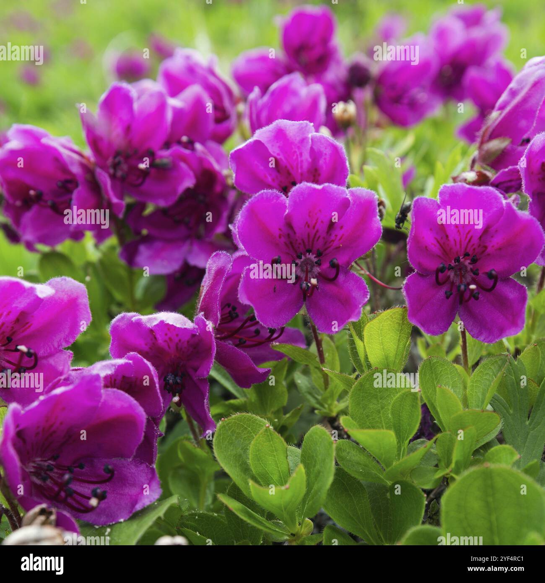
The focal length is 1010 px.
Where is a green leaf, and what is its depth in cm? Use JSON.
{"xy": [130, 525], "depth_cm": 20.0}
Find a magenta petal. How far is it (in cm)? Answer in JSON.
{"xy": [50, 320], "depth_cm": 22.2}
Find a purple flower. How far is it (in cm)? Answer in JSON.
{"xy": [308, 253], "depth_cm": 22.7}
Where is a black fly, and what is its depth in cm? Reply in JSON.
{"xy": [403, 213], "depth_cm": 23.5}
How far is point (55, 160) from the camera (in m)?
0.272
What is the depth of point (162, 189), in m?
0.276
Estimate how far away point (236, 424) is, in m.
0.209
